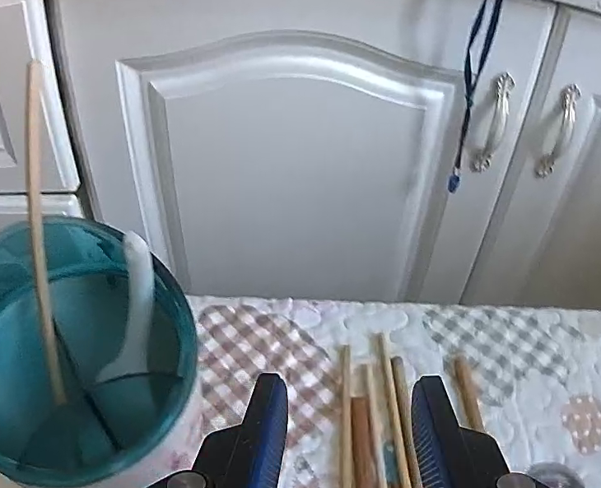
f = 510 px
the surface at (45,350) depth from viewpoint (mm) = 232
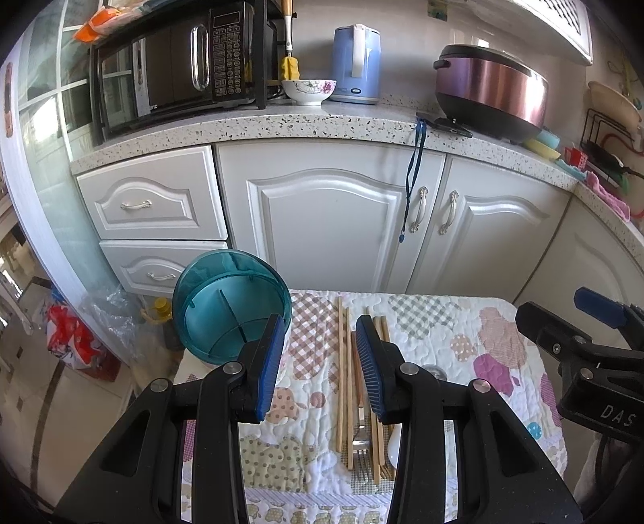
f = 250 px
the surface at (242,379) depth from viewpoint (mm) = 74
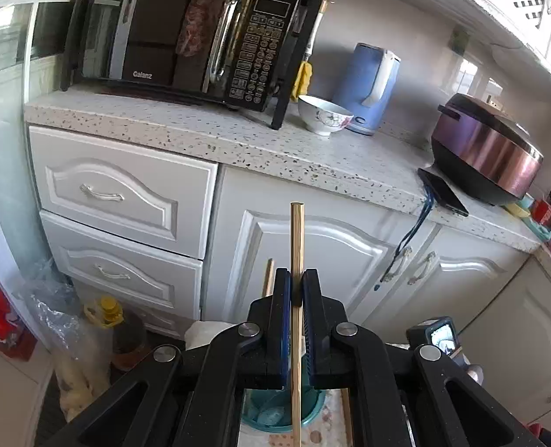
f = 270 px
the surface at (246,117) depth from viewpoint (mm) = 516
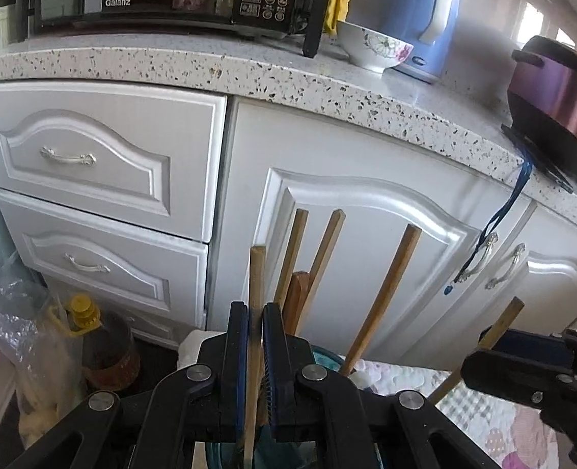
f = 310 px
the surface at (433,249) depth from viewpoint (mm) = 441
